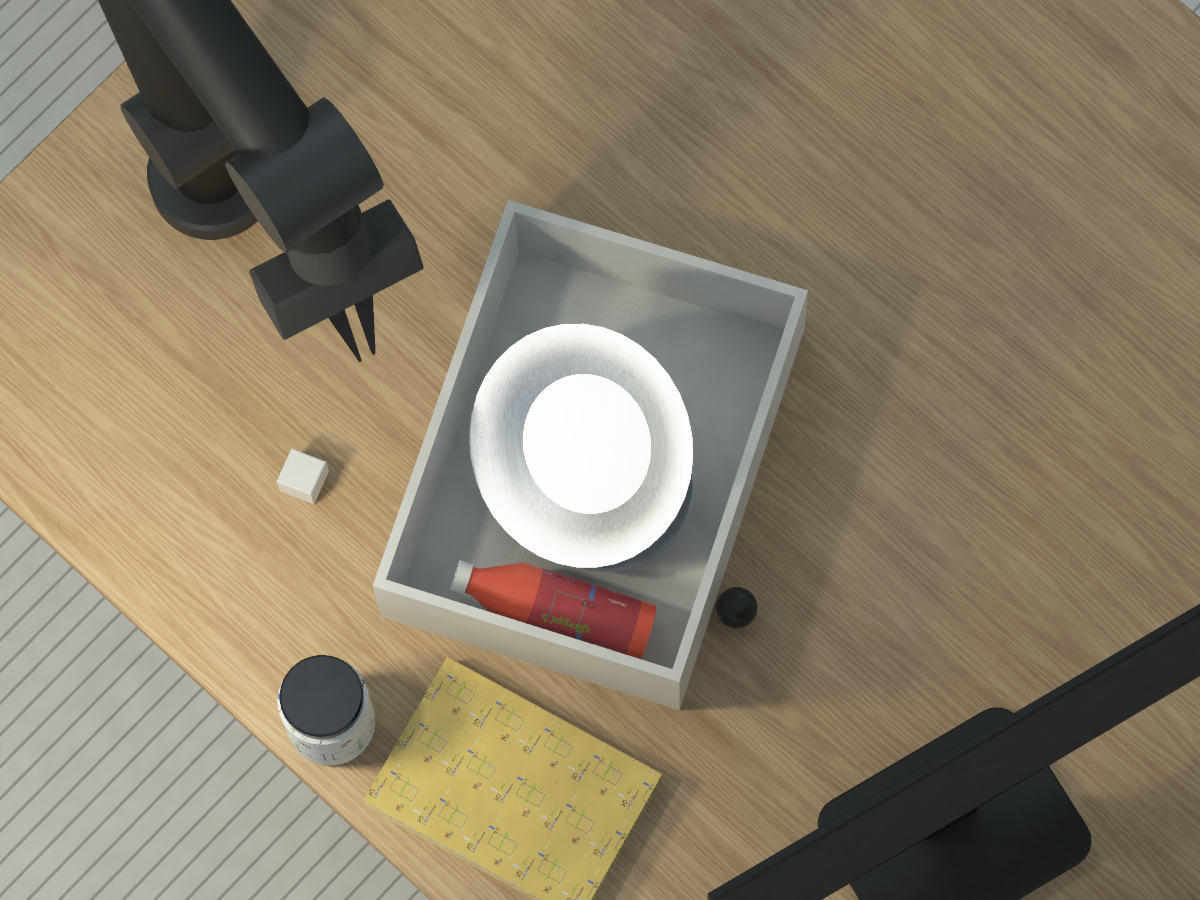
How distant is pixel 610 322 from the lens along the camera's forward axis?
4.135 meters

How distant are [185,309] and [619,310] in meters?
0.425

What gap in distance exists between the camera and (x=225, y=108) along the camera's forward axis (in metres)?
3.653

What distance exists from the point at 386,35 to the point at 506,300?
1.002 feet

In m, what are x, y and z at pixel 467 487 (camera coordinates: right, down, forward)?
(-0.128, 0.036, 4.092)

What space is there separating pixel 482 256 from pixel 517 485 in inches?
10.44

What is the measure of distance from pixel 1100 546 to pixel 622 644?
0.475m

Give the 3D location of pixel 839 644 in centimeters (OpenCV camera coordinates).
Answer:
(22.9, 18.6, 404.4)

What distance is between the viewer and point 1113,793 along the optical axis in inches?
157.44

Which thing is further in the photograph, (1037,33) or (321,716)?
(1037,33)

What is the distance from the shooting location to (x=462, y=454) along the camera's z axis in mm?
4101

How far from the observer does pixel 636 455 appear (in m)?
3.974

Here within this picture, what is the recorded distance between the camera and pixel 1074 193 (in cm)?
416.6

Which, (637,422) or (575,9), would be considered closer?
(637,422)

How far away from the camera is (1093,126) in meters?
4.186

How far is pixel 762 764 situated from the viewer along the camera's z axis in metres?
4.013
